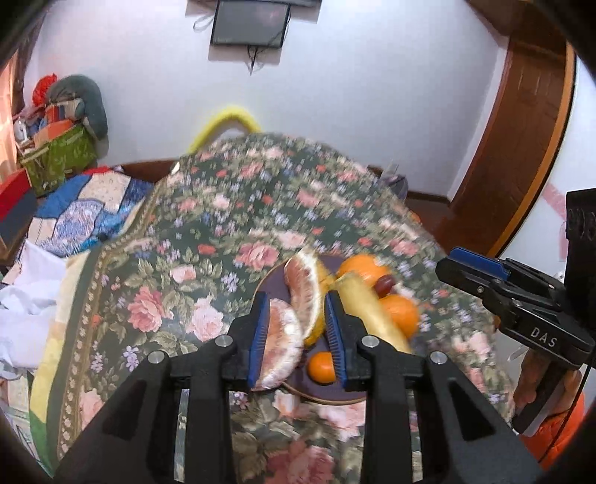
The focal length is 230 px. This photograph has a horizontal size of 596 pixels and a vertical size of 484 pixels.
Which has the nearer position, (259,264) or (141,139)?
(259,264)

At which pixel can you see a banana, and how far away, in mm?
(373, 309), 191 mm

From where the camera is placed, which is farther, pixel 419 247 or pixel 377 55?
pixel 377 55

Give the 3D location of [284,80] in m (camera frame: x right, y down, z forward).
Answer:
(-0.083, -0.940, 1.114)

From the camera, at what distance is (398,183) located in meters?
1.482

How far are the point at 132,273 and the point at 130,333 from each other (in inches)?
3.23

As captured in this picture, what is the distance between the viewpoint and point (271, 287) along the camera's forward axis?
0.859ft

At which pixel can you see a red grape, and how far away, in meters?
[384, 285], 0.227 meters

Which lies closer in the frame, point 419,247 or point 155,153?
point 419,247

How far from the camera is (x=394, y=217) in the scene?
1.640 feet

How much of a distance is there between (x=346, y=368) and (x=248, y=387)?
0.112ft

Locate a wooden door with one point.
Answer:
[522,130]

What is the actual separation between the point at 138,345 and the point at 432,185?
2371 millimetres

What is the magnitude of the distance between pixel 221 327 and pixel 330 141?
4.886ft

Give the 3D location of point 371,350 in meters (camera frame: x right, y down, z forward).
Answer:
(0.026, 0.039, 0.072)

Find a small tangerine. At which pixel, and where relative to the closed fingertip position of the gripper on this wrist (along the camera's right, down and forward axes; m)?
(322, 367), offset (0.022, 0.082, 0.056)

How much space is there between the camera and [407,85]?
121.1 centimetres

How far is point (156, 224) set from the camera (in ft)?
1.256

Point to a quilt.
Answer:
(86, 209)

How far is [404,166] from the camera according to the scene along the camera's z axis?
1714 mm

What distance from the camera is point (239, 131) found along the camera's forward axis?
126.1 cm

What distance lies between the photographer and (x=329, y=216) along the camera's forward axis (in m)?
0.427
